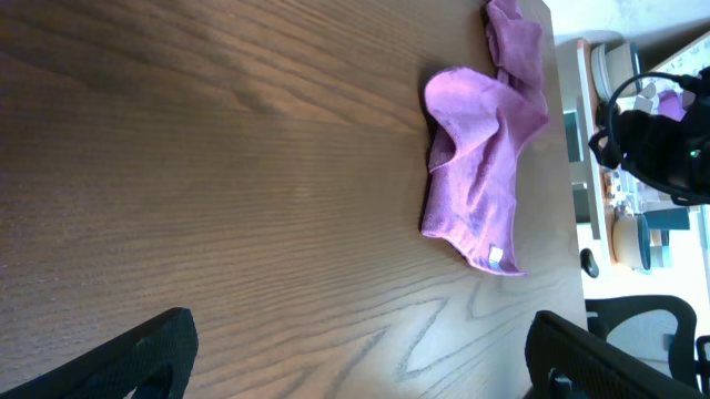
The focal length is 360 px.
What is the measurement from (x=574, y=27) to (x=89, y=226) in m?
1.265

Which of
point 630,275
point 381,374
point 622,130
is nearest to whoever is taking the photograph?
point 381,374

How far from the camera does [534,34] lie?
547 mm

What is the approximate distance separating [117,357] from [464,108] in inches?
17.03

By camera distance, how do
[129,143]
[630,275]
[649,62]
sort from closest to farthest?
[129,143] → [649,62] → [630,275]

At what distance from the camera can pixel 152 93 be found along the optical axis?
0.193 metres

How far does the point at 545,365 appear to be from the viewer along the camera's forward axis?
0.086m

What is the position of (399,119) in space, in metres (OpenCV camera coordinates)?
(0.042, -0.081, 0.360)

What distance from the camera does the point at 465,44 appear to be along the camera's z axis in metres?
0.488

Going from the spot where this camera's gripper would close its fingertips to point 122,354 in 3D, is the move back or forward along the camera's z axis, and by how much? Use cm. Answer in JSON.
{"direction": "back", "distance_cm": 2.8}

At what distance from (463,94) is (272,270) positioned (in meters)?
0.325

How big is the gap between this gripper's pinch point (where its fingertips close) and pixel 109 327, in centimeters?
14.2

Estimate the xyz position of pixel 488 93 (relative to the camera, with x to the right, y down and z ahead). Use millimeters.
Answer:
(172, -141, 474)

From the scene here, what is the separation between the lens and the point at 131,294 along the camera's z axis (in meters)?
0.178

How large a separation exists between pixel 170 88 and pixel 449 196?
28.5cm

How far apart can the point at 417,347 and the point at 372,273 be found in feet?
0.330

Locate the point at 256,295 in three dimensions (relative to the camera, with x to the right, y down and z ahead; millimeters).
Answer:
(-64, 60, 229)

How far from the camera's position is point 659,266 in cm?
114.1

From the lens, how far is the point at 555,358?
0.082m

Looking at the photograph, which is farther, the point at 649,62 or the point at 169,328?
the point at 649,62

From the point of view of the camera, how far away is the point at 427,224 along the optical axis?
367 millimetres

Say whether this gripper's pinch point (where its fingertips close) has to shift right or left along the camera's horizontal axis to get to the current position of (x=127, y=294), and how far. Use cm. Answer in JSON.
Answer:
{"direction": "left", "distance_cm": 11.3}

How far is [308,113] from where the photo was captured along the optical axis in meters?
0.273

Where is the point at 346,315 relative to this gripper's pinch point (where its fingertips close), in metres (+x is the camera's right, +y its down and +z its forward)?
(-0.008, 0.057, 0.189)

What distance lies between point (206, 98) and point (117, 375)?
0.182 metres

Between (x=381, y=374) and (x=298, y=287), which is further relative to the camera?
(x=381, y=374)
